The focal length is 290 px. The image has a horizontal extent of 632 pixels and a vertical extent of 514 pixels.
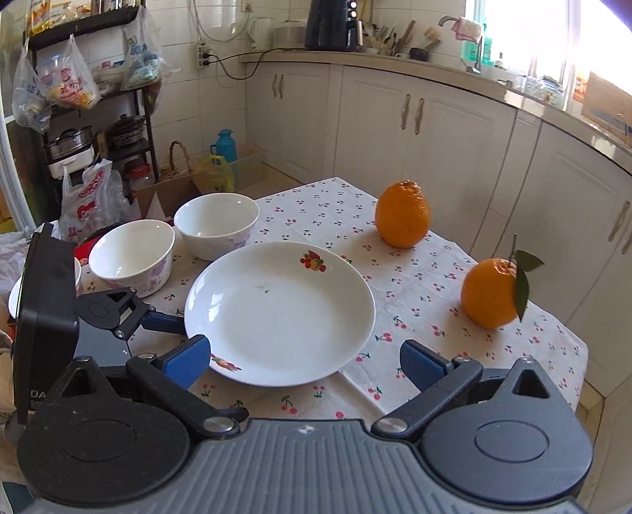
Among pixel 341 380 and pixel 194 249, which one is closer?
pixel 341 380

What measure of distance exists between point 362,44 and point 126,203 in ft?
4.14

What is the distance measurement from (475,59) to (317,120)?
2.886 feet

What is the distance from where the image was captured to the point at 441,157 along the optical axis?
922mm

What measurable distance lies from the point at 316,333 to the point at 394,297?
0.11 metres

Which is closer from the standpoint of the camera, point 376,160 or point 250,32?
point 376,160

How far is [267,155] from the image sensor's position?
1.78 metres

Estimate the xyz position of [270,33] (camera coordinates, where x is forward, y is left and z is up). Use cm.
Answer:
(135.7, 22.0, 145.4)

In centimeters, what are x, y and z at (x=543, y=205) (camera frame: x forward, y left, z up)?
(67.9, -74.1, 20.8)

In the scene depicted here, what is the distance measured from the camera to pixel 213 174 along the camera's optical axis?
1.34 meters

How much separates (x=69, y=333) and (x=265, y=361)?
18.9cm

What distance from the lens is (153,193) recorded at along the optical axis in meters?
1.03

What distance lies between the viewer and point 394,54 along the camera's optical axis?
1.23 meters

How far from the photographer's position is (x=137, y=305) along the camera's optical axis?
23.4 centimetres

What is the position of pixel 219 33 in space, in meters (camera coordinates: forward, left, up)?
(1.295, 0.531, 1.445)

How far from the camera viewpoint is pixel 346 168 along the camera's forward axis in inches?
51.87

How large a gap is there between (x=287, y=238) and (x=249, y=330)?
0.541 ft

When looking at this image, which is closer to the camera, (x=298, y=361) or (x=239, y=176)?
(x=298, y=361)

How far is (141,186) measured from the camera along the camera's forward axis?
4.351ft

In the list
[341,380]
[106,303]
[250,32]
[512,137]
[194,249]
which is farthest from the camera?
[250,32]

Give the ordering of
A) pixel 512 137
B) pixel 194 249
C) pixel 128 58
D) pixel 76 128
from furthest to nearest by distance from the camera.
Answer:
1. pixel 76 128
2. pixel 128 58
3. pixel 512 137
4. pixel 194 249

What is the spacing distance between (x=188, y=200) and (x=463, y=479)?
4.059 ft

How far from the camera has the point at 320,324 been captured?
0.31 meters
